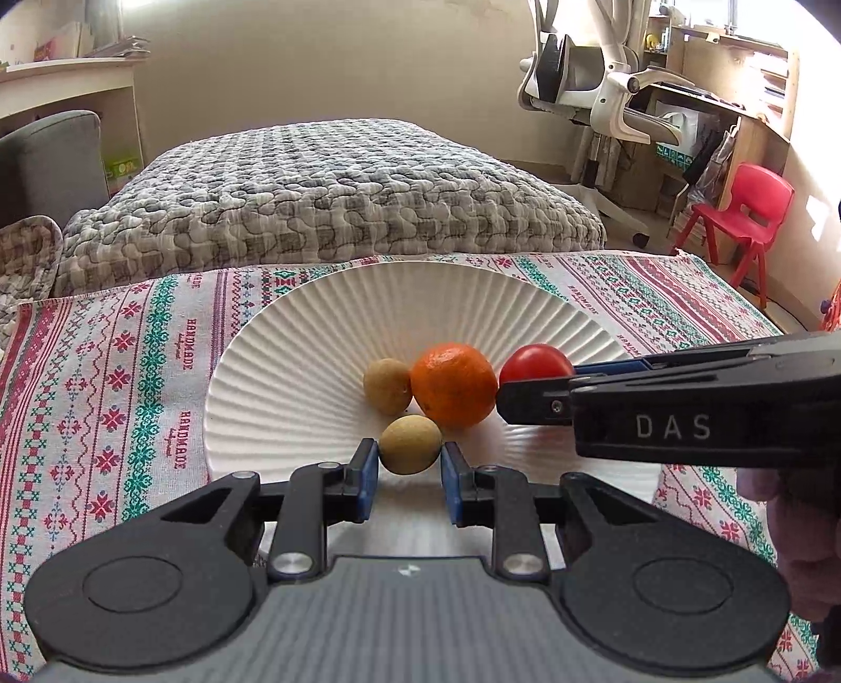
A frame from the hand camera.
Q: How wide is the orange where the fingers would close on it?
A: 0.038 m
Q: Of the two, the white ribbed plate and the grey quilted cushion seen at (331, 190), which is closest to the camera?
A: the white ribbed plate
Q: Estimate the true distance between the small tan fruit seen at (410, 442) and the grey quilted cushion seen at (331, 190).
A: 0.259 m
